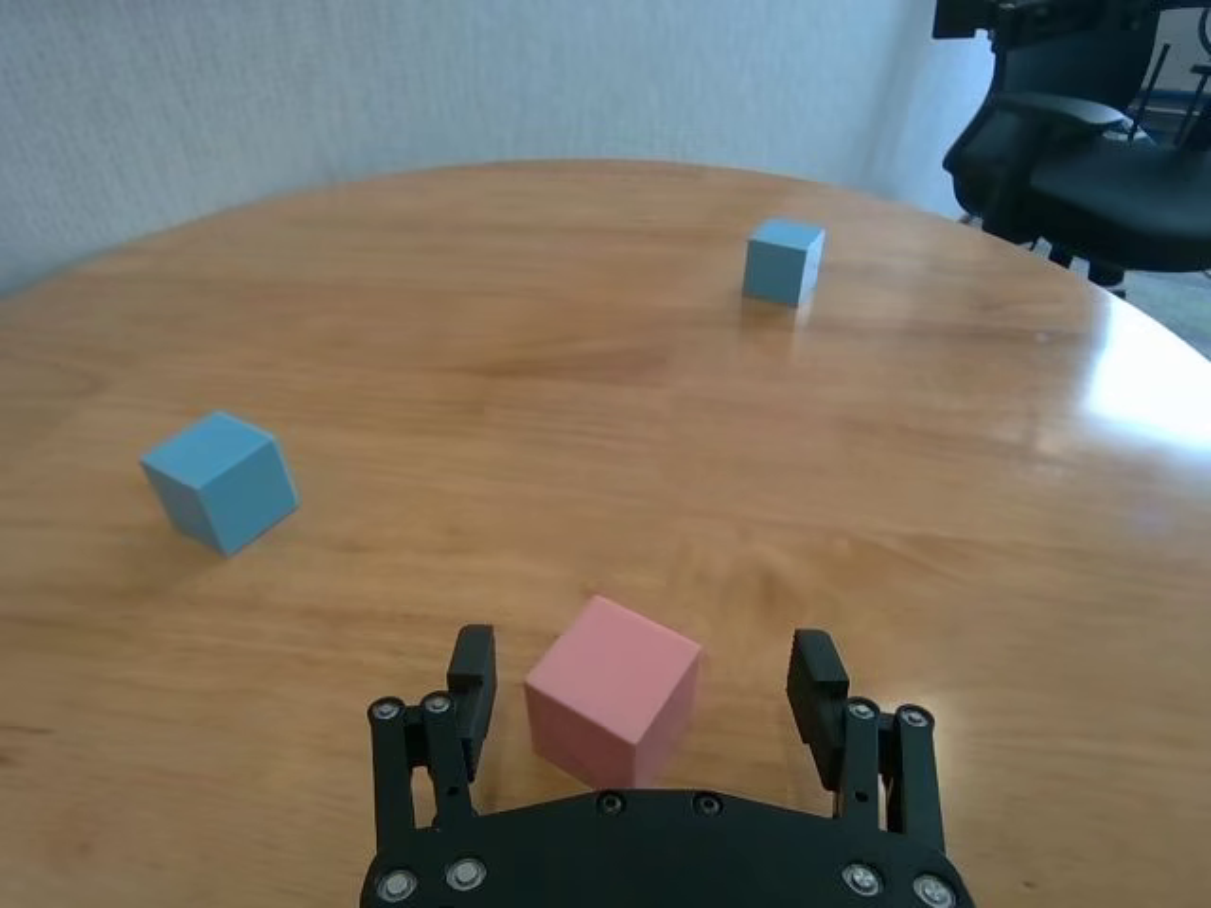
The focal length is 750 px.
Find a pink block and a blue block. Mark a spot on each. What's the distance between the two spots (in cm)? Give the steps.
Pink block: pixel (612, 689), depth ≈ 16.4 cm
Blue block: pixel (220, 477), depth ≈ 22.6 cm
Gap in the image plane ≈ 12.7 cm
Depth gap = 22.6 − 16.4 = 6.2 cm
Straight-line distance = √(gap in the image plane² + depth gap²) = √(12.7² + 6.2²) = 14.1 cm
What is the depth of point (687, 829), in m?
0.103
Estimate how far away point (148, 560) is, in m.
0.238
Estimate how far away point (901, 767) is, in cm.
13.1
